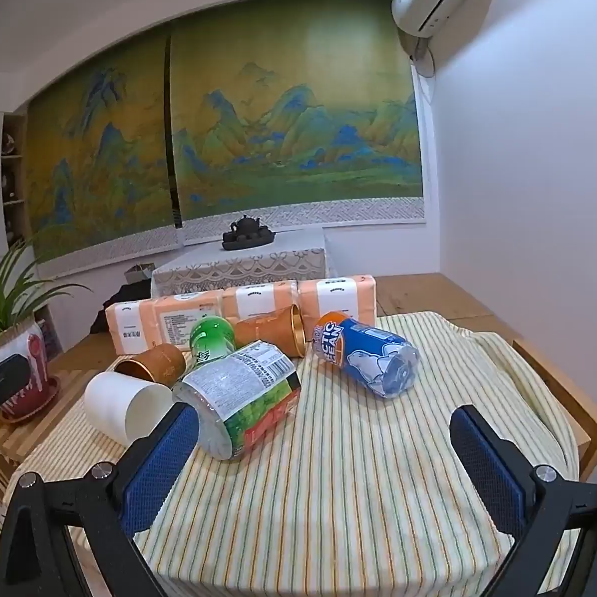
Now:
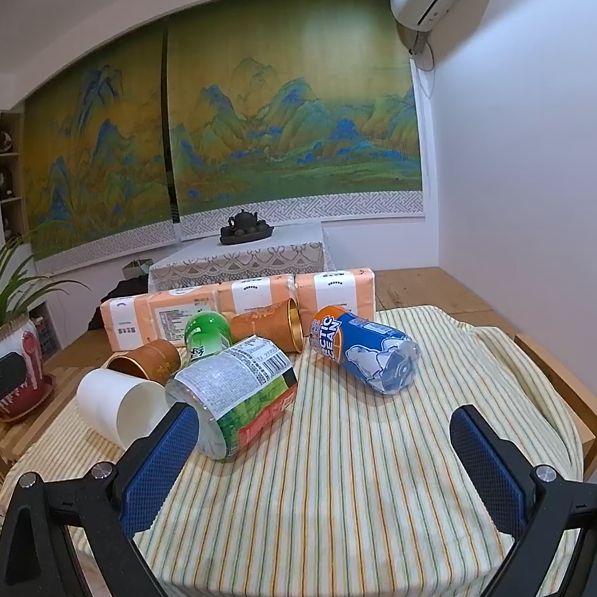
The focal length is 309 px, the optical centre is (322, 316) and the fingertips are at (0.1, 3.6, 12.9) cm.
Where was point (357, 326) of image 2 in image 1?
[359, 331]
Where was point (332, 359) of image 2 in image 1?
[334, 363]
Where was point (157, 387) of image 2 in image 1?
[164, 389]
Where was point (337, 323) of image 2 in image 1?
[339, 329]
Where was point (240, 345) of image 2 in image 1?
[246, 349]
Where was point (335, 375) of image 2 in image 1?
[337, 379]
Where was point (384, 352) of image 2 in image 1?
[385, 357]
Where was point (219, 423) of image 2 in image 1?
[225, 424]
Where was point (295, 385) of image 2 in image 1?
[298, 389]
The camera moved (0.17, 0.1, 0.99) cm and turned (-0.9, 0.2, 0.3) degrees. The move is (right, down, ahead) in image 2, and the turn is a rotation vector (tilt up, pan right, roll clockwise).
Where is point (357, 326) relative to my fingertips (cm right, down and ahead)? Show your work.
Match in image 1: (359, 331)
Lens distortion: small
Without the rotation = (359, 331) rotated by (0.9, -0.2, -0.3) degrees = (358, 326)
Shift in x = 358 − 357 = 1 px, too small to triangulate
Depth by eye ≈ 32.7 cm
Right of the camera = (x − centre x) × depth ÷ focal length = (357 − 322) × 32.7 ÷ 309 = 3.7 cm
Down from the camera = (y − centre y) × depth ÷ focal length = (326 − 316) × 32.7 ÷ 309 = 1.1 cm
Offset = (right, down, depth) − fingertips = (3.7, 1.1, 32.7) − (0.1, 3.6, 12.9) = (3.6, -2.5, 19.8) cm
Between the fingers? no
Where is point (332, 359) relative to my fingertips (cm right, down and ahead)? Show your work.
Match in image 1: (334, 363)
Lens distortion: small
Without the rotation = (334, 363) rotated by (0.9, -0.2, -0.3) degrees = (333, 358)
Shift in x = 333 − 332 = 1 px, too small to triangulate
Depth by eye ≈ 35.2 cm
Right of the camera = (x − centre x) × depth ÷ focal length = (332 − 322) × 35.2 ÷ 309 = 1.1 cm
Down from the camera = (y − centre y) × depth ÷ focal length = (359 − 316) × 35.2 ÷ 309 = 4.9 cm
Offset = (right, down, depth) − fingertips = (1.1, 4.9, 35.2) − (0.1, 3.6, 12.9) = (1.0, 1.3, 22.3) cm
Between the fingers? no
